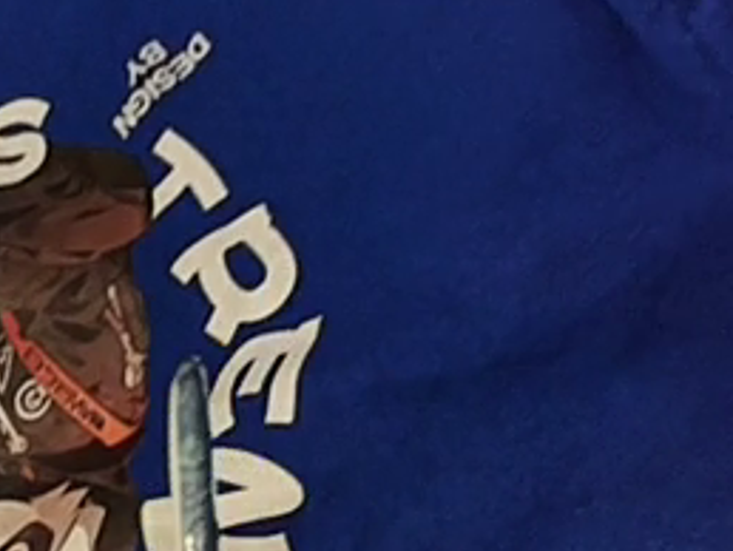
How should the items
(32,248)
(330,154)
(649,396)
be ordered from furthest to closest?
(32,248), (330,154), (649,396)

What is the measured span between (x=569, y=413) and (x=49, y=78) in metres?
0.178

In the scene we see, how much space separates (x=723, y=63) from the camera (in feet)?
0.678

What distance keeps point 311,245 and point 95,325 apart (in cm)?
6.3

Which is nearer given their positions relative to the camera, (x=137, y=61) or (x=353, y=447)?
(x=353, y=447)

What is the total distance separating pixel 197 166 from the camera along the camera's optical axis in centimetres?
24.9

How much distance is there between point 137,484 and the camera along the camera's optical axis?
0.230 meters

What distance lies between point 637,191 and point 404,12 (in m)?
0.076

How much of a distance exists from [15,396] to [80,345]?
0.081 feet

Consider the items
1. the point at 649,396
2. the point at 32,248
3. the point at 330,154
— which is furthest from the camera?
the point at 32,248

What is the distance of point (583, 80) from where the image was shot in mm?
218

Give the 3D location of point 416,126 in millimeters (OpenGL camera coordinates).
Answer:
(12, 36, -231)

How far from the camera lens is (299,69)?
0.246m

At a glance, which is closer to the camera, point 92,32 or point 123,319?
point 123,319

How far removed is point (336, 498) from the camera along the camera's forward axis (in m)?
0.216

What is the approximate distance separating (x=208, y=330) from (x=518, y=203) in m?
0.081

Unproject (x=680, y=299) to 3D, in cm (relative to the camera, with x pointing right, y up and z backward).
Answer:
(6.7, -0.6, -20.0)

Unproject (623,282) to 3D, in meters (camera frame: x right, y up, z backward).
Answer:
(0.056, -0.002, -0.206)

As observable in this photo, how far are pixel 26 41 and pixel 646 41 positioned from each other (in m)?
0.184

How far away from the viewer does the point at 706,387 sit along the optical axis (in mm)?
194

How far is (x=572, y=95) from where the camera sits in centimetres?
21.8

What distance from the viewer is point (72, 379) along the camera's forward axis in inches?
9.66

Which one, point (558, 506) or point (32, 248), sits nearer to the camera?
point (558, 506)
